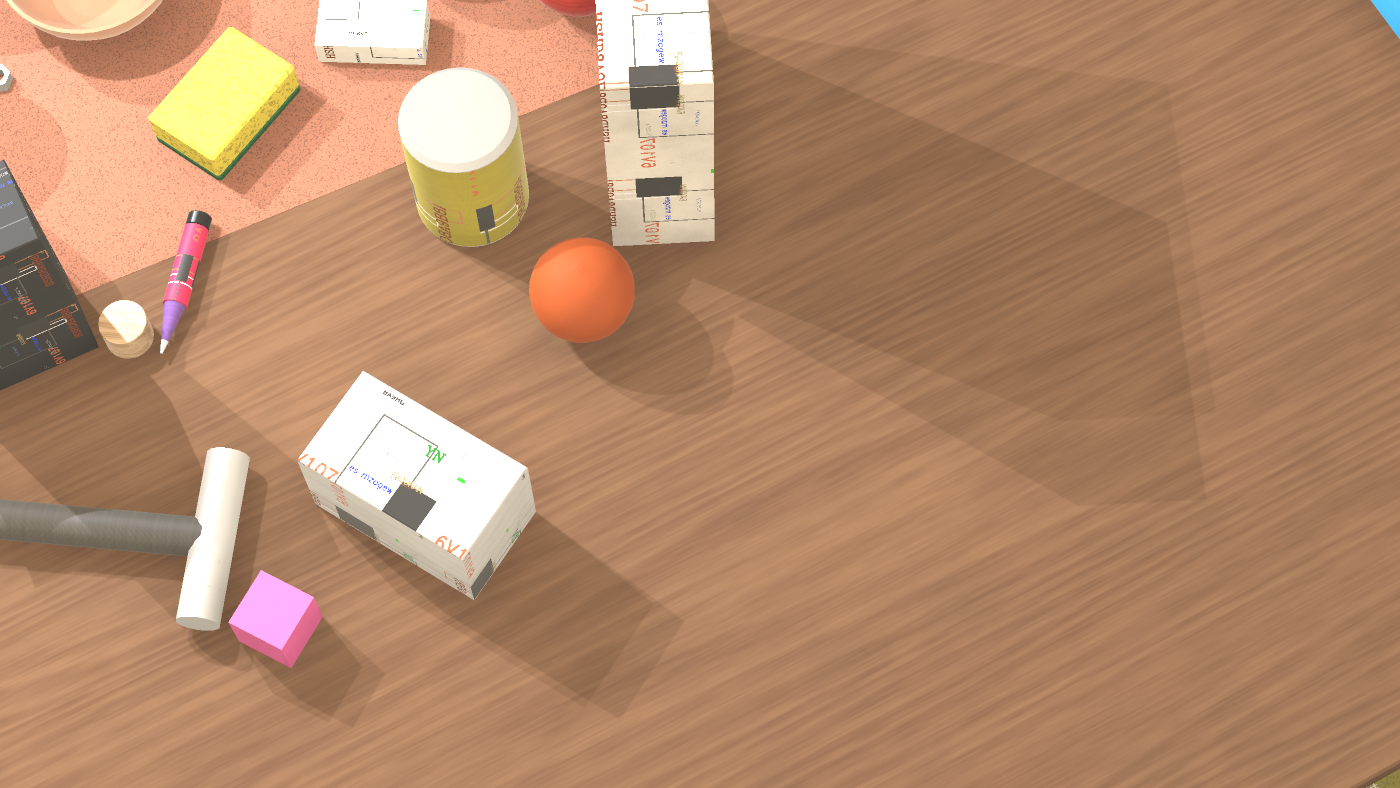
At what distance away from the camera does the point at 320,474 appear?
1.505m

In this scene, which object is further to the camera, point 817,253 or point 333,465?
point 817,253

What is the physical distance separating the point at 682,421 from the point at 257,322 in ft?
0.925

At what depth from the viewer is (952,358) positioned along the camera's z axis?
63.50 inches

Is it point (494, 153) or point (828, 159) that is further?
point (828, 159)

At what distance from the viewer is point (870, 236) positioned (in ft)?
5.405

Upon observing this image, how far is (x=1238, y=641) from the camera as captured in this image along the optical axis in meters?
1.537

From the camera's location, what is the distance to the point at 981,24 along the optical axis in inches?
67.31

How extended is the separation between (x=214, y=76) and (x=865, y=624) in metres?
0.559

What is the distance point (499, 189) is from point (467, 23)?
0.586ft

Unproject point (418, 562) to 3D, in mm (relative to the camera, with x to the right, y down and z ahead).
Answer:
(-172, 103, 1550)

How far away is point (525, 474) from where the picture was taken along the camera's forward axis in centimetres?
150.8

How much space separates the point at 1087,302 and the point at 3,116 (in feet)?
2.385

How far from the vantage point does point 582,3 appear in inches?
65.85

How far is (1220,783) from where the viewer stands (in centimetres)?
150.3

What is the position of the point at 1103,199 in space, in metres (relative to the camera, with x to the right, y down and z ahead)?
(0.264, -0.127, 1.657)

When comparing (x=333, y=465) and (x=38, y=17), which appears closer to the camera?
(x=333, y=465)
